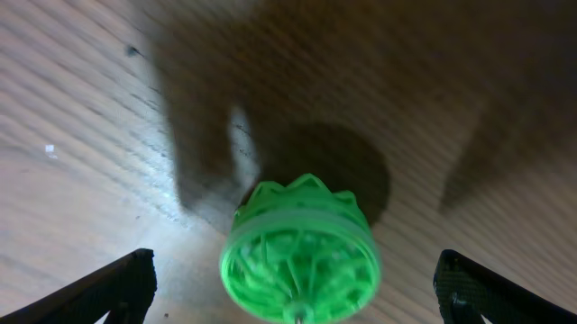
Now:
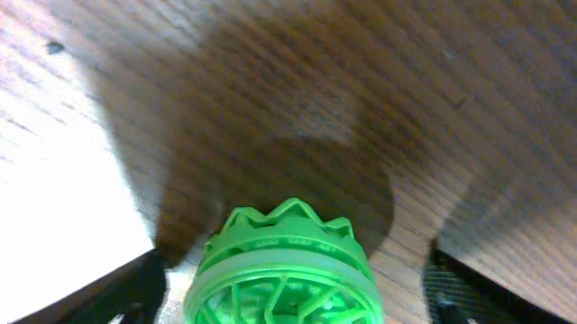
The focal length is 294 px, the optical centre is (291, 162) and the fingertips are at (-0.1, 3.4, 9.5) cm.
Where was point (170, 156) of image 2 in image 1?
[209, 135]
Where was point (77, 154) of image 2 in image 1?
[138, 135]
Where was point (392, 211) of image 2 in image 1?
[388, 187]
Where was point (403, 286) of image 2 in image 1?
[401, 257]
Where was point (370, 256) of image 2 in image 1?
[372, 226]
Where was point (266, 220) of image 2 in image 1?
[286, 190]
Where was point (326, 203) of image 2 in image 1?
[335, 180]
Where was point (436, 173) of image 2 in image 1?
[426, 154]
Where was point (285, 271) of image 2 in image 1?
[302, 222]
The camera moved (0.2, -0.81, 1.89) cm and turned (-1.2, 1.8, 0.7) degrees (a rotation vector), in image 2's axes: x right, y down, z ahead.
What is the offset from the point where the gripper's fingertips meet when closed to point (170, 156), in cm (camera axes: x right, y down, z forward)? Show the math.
Match in image 1: (209, 135)
Lens distortion: small
Without the rotation = (209, 135) rotated by (1.2, -1.8, -0.7) degrees = (198, 130)
Shift in x = 198 - 170 = 28 px
Pixels from centre = 198 - 291 = -93 px
Depth = (focal length · move right - pixels from centre · move ahead) / shift = (294 · 0.2 - (-93) · 1.89) / 28 = (58.8 - (-175.77)) / 28 = 234.57 / 28 = 8.4 cm
Right of the camera = (x - centre x) · depth / focal length = (170 - 291) · 8.4 / 294 = -3.5 cm
Down from the camera = (y - centre y) · depth / focal length = (156 - 162) · 8.4 / 294 = -0.2 cm
Offset = (right, down, depth) - fingertips = (-3.5, -0.2, 8.4) - (-0.1, 3.4, 9.5) = (-3.4, -3.6, -1.1) cm
Between the fingers? no
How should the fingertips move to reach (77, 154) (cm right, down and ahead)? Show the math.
Match in image 1: (138, 135)
Lens distortion: small
Without the rotation = (138, 135) rotated by (1.2, -1.8, -0.7) degrees = (125, 130)
Shift in x = 125 - 77 = 48 px
Pixels from centre = 125 - 291 = -166 px
Depth = (focal length · move right - pixels from centre · move ahead) / shift = (294 · 0.2 - (-166) · 1.89) / 48 = (58.8 - (-313.74)) / 48 = 372.54 / 48 = 7.8 cm
Right of the camera = (x - centre x) · depth / focal length = (77 - 291) · 7.8 / 294 = -5.7 cm
Down from the camera = (y - centre y) · depth / focal length = (154 - 162) · 7.8 / 294 = -0.2 cm
Offset = (right, down, depth) - fingertips = (-5.7, -0.2, 7.8) - (-0.1, 3.4, 9.5) = (-5.6, -3.6, -1.7) cm
Between the fingers? no
